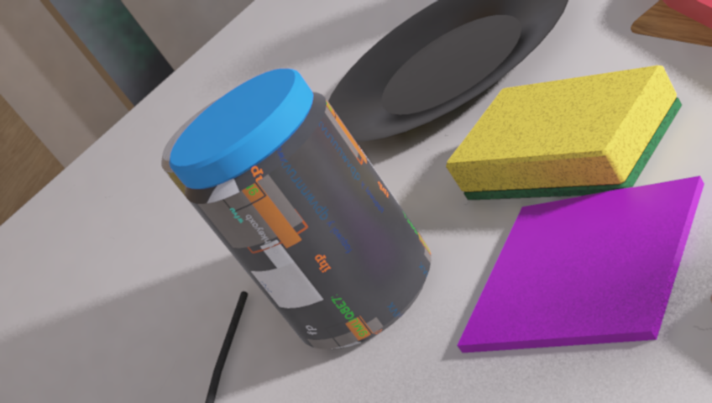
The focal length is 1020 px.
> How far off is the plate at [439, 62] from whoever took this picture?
757 millimeters
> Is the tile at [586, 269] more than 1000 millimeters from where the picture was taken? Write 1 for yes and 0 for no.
0
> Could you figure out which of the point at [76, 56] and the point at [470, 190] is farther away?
the point at [76, 56]
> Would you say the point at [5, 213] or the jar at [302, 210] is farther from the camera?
the point at [5, 213]
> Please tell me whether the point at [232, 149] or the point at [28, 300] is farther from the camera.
the point at [28, 300]
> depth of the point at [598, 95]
538 millimeters
